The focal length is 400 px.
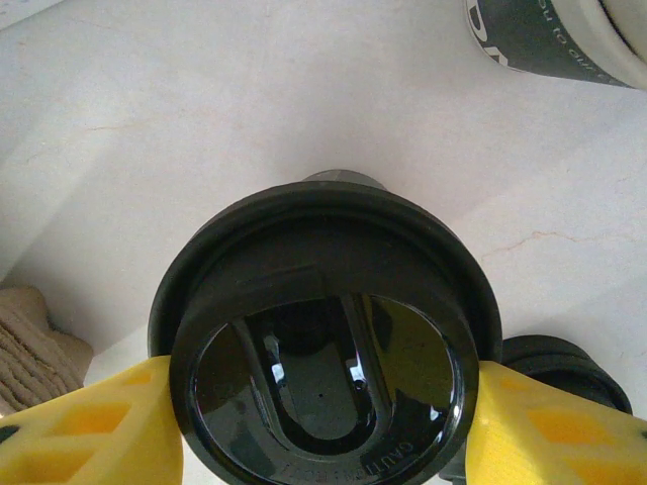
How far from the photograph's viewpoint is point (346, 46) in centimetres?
17.8

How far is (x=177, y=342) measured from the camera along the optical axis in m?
0.079

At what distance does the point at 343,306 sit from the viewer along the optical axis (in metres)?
0.078

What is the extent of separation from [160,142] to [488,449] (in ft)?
0.614

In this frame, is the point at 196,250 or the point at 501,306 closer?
the point at 196,250

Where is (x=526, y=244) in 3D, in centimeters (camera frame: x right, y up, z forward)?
(10.7, -0.1, 20.7)

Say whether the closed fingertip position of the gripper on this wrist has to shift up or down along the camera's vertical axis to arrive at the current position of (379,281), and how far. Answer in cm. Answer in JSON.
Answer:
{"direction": "up", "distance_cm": 2.7}

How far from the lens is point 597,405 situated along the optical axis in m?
0.072

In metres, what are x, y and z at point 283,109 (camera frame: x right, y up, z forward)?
(-0.018, 0.063, 0.188)

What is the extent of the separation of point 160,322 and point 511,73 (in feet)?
0.583

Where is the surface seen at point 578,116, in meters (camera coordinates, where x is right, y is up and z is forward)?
(0.120, 0.059, 0.183)

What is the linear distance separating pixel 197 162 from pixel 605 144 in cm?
19.8

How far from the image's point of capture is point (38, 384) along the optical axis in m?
0.179

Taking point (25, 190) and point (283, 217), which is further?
point (25, 190)

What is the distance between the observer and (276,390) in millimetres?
84

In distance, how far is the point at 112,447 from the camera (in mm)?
63

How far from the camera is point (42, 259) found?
223 mm

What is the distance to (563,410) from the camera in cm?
7.0

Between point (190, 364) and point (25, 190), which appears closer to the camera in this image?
point (190, 364)

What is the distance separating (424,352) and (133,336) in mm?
210

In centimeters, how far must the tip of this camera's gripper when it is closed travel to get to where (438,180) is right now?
13.4

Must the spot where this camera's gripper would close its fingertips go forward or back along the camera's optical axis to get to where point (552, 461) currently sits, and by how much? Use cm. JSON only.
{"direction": "back", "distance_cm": 3.4}

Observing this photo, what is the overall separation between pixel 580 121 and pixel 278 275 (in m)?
0.181

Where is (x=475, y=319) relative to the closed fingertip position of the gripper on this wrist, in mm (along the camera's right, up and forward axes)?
(36, 15, 2)

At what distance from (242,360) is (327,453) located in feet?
0.101
